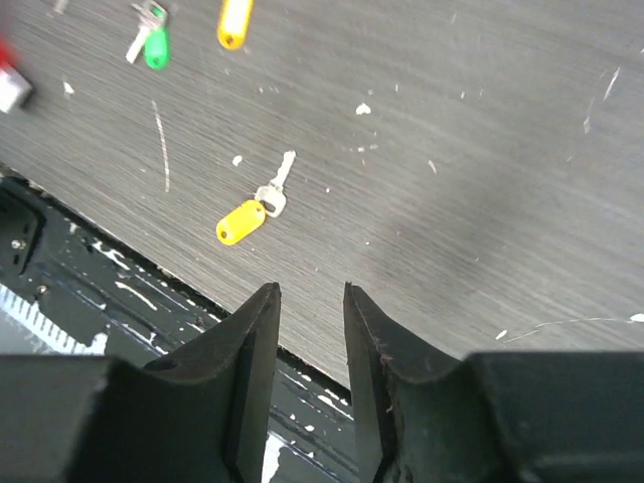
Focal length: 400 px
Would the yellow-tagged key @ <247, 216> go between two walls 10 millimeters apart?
No.
